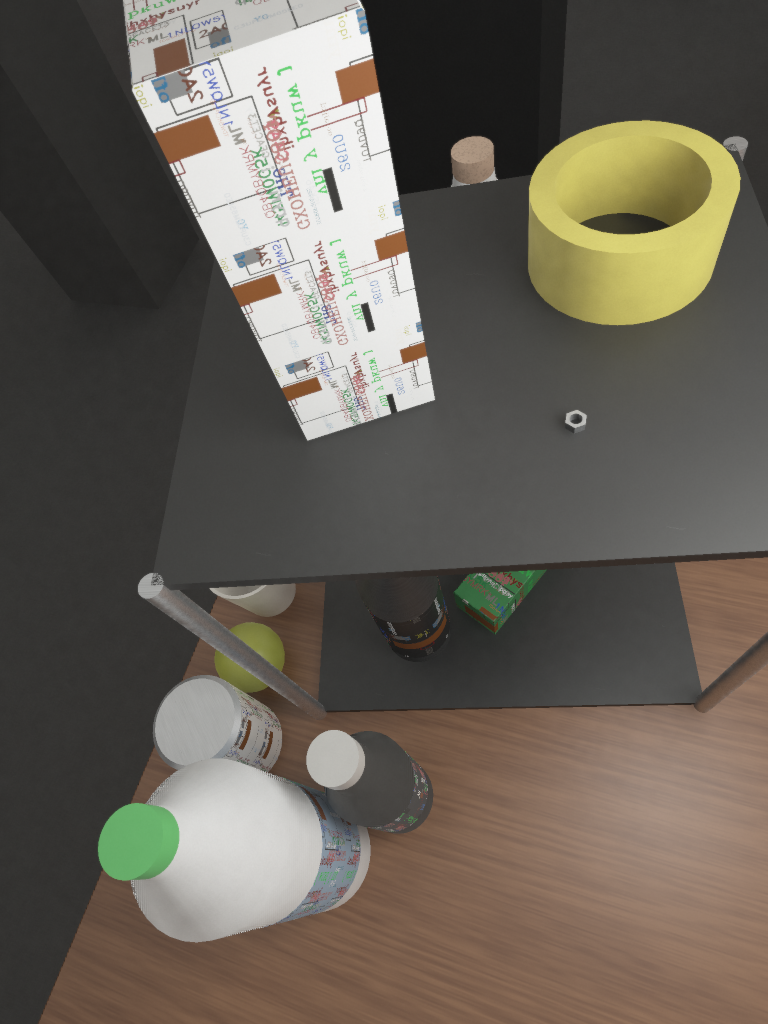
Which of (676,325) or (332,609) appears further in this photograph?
(332,609)

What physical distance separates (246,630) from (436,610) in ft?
0.611

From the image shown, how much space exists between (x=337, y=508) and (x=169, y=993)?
459mm

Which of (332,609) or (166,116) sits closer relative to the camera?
(166,116)

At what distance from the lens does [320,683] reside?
0.613m

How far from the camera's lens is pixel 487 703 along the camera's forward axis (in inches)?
22.72

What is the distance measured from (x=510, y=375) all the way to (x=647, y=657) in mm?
340

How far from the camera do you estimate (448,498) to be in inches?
12.64

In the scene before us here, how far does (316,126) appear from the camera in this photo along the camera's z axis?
0.214 metres

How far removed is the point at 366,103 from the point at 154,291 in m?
1.898

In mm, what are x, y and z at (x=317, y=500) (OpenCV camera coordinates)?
(-34, -6, 334)

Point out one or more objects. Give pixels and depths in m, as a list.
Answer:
- nut [575, 416]: 0.327 m

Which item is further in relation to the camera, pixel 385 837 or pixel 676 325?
pixel 385 837

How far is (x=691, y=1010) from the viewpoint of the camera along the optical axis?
462 mm

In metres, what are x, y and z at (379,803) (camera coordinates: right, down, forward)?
(-0.003, 0.185, 0.414)

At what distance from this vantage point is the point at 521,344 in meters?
0.358

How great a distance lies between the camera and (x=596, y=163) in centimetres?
36.2

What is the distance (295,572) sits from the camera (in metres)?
0.317
